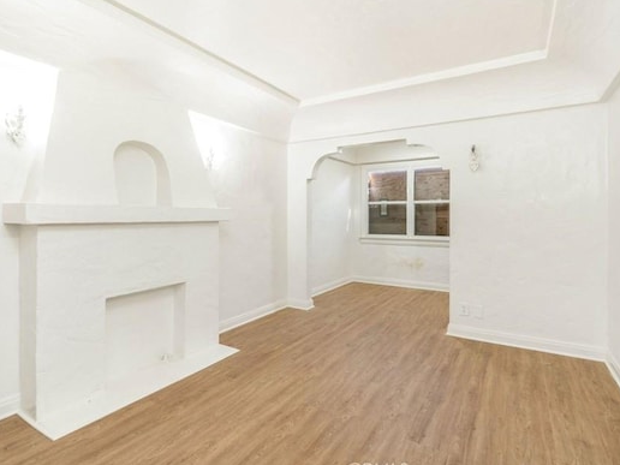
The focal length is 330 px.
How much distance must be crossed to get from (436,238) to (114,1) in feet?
17.6

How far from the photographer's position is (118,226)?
250 centimetres

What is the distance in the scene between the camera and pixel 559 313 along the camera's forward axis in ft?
10.4

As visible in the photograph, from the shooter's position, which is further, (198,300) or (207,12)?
(198,300)

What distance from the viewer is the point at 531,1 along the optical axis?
83.6 inches

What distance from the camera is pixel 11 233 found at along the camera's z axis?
2195 mm

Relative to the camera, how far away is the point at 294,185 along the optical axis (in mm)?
4720

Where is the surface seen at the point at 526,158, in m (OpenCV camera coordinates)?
(2.14, -0.74, 3.27)

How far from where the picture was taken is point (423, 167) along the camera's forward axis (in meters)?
5.98

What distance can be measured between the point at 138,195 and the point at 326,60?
2.06 metres

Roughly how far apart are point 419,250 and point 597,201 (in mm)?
3107

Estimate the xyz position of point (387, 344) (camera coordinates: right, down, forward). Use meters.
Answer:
(0.79, 1.14, 3.42)

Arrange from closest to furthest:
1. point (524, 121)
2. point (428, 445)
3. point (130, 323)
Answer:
1. point (428, 445)
2. point (130, 323)
3. point (524, 121)

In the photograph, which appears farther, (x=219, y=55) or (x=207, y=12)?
(x=219, y=55)

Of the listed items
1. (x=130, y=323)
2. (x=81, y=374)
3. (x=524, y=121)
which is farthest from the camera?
(x=524, y=121)

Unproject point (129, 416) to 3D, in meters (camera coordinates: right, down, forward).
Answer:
(-1.20, 1.21, 2.20)

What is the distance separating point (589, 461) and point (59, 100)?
12.7 ft

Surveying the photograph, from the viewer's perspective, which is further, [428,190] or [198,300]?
[428,190]

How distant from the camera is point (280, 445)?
1.94 m

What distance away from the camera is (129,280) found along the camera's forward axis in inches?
102

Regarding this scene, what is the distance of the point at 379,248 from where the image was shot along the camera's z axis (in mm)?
6398

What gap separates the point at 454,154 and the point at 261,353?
2.90 metres

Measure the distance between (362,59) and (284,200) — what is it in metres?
2.26
